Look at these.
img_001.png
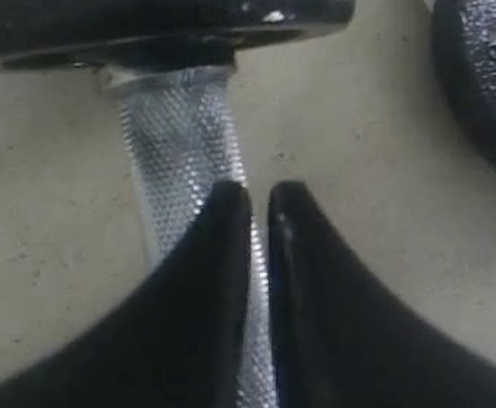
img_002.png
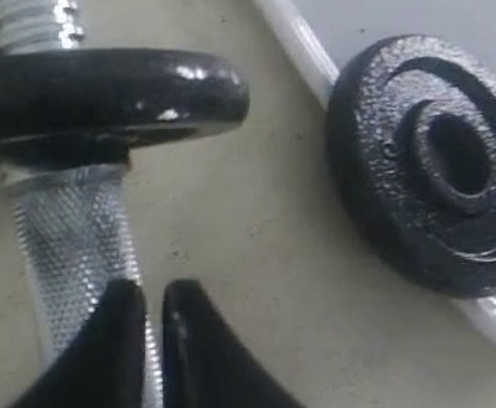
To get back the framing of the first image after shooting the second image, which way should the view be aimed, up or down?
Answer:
Down.
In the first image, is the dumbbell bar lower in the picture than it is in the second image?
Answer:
No.
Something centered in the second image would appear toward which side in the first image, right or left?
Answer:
Right.
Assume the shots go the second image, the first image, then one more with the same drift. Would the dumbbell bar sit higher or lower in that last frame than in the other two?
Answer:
Higher.
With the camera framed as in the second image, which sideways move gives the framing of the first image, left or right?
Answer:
Left.
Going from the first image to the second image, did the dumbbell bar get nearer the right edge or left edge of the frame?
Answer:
Left edge.
